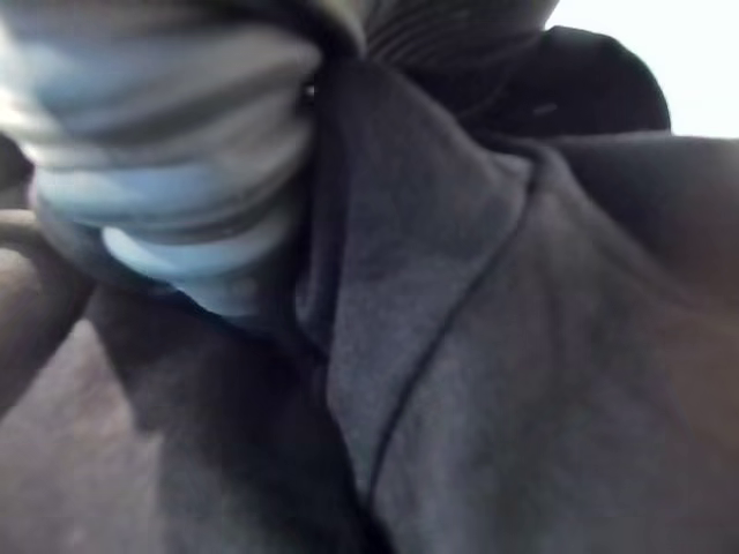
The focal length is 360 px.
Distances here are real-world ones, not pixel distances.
The distance separating the spot at x=609, y=358 and the spot at x=710, y=498 is roughly 1.5 centimetres.
From the viewpoint of this photo, the spot at x=77, y=121 is 3.1 centimetres away.
Looking at the spot at x=385, y=50 and the spot at x=609, y=358, the one further back is the spot at x=385, y=50.
The camera sees the spot at x=643, y=434 at a depth of 3.4 centimetres.
The range from the camera to the spot at x=731, y=356 is 3.4 centimetres.
